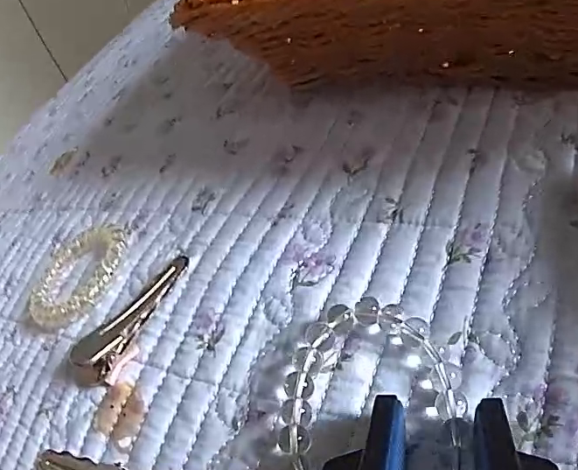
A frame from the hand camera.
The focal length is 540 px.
camera range to point (365, 452): 9.4 cm
point (261, 199) distance from viewpoint: 20.3 cm
point (213, 203) observed depth: 21.4 cm
